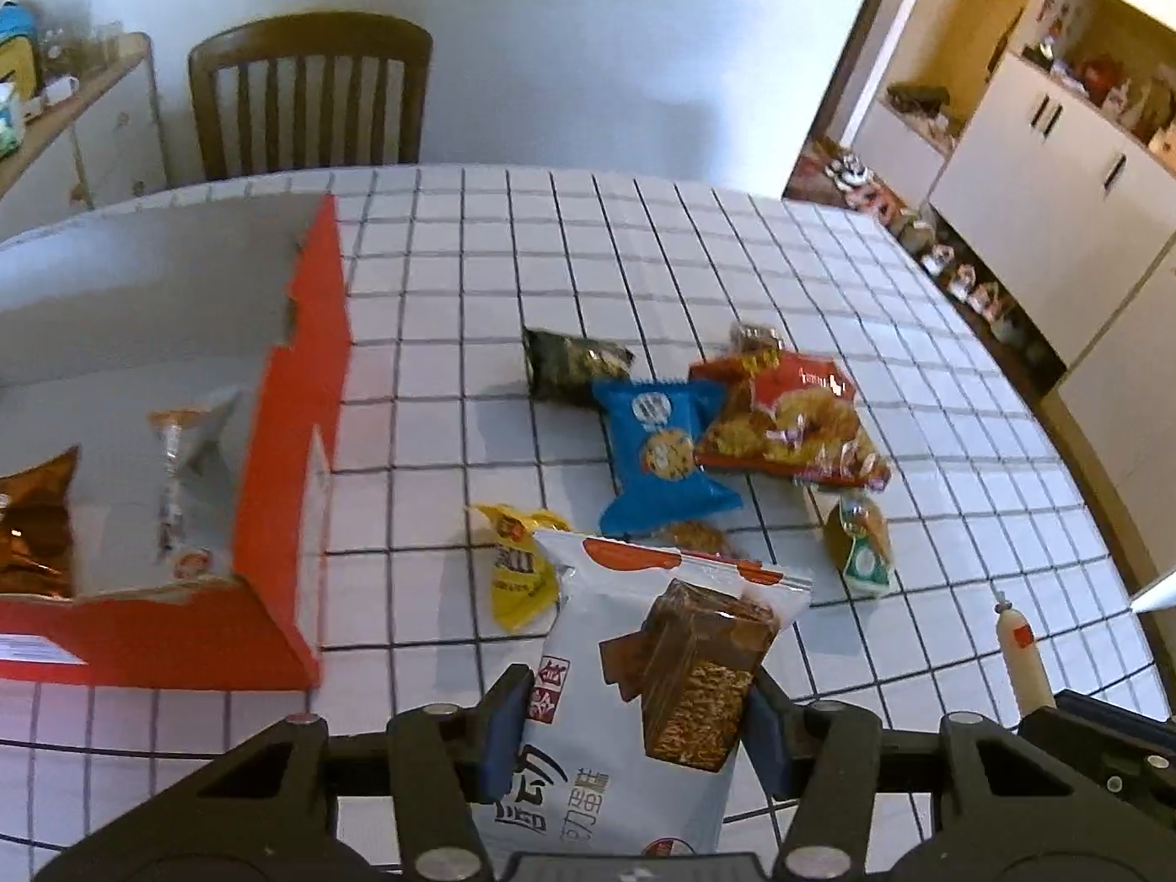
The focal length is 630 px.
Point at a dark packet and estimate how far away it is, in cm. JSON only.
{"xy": [570, 363], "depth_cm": 31.9}
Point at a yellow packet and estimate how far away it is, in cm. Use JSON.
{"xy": [515, 565], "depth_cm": 26.0}
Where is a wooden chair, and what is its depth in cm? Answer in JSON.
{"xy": [313, 93], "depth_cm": 77.0}
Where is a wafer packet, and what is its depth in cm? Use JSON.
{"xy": [641, 691], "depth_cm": 13.0}
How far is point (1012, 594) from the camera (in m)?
0.348
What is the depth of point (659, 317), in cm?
40.5
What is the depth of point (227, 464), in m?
0.269
